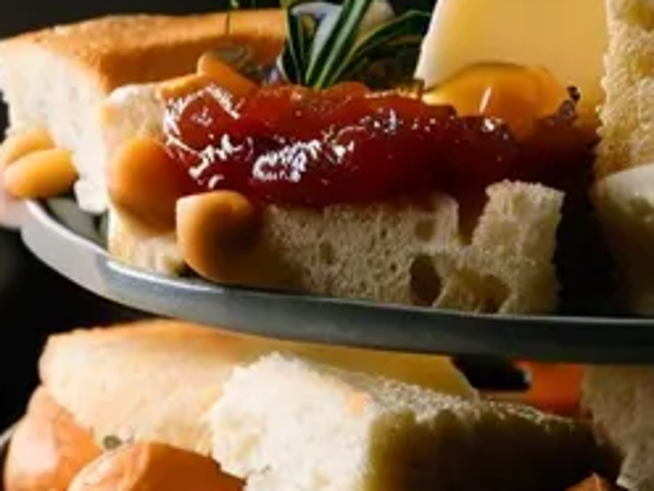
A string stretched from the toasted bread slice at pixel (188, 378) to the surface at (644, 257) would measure 0.091 metres.
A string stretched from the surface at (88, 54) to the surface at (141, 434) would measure 0.066 metres.
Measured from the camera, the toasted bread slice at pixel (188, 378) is 0.663 metres away.
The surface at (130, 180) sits 0.617 metres from the camera.
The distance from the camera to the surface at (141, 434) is 0.664 metres.
